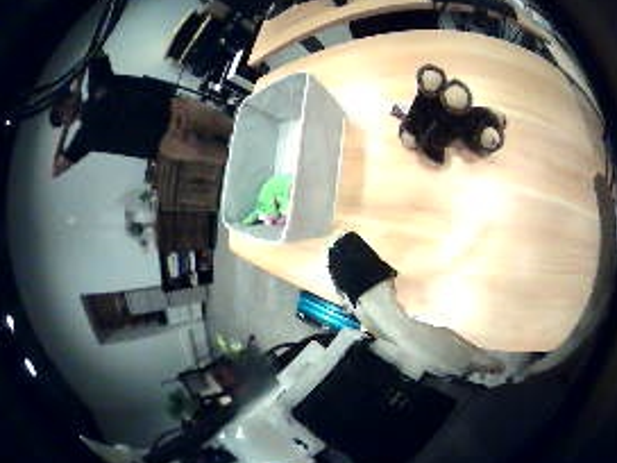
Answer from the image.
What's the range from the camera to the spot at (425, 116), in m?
0.234 meters.
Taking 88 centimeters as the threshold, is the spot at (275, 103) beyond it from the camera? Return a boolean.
False
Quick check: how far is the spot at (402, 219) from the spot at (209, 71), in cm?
293.7 centimeters.
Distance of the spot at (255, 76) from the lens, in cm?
160.2 centimeters.
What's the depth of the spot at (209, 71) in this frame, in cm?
152.3 centimeters.
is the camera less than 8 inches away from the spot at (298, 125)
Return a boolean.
False
